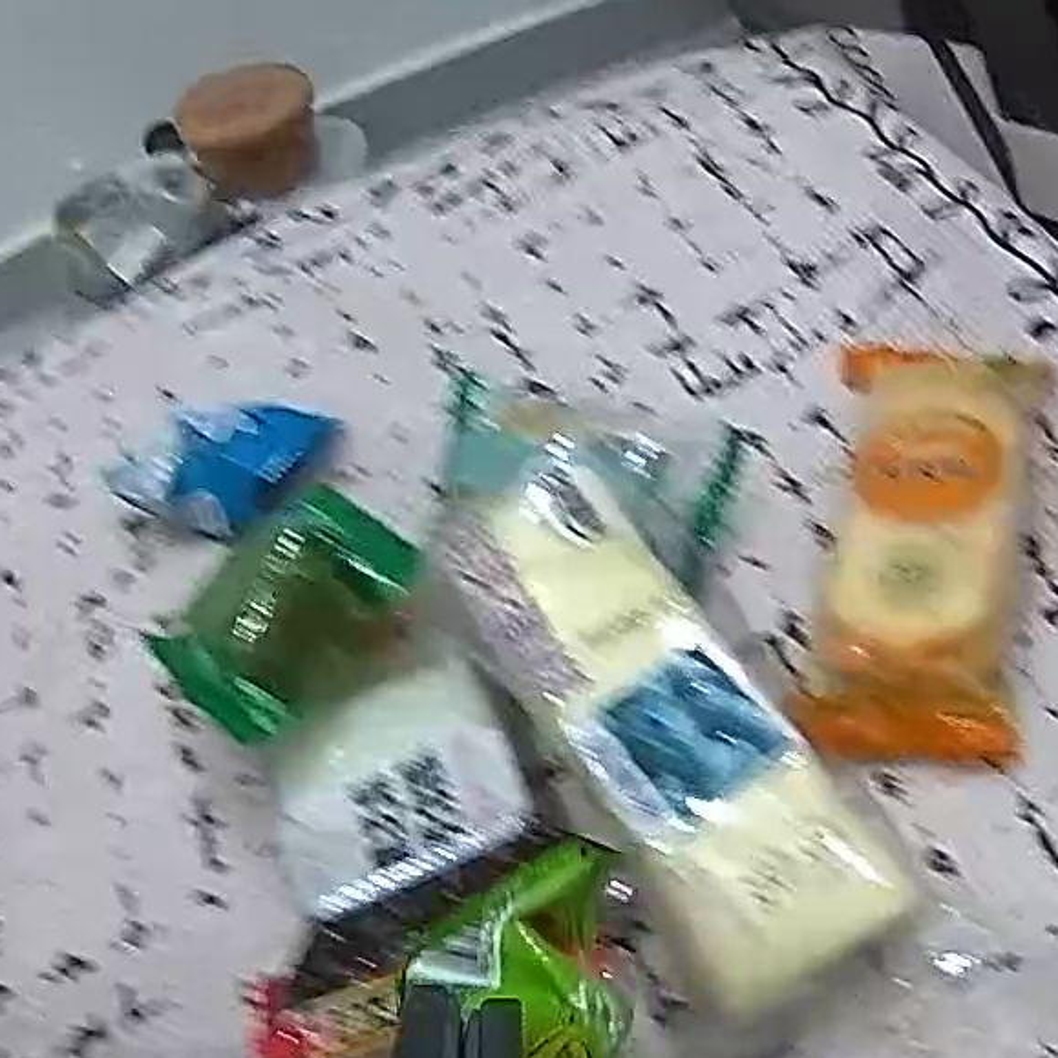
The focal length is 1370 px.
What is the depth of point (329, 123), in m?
1.319
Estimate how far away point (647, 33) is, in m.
1.426
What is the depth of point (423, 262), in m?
0.419
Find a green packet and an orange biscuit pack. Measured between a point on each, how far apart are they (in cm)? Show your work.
Green packet: at (295, 622), depth ≈ 28.5 cm
Orange biscuit pack: at (923, 565), depth ≈ 26.2 cm
Gap across the image ≈ 12.8 cm
Depth gap = 28.5 - 26.2 = 2.3 cm
Distance = √(gap across the image² + depth gap²) = √(12.8² + 2.3²) = 13.0 cm
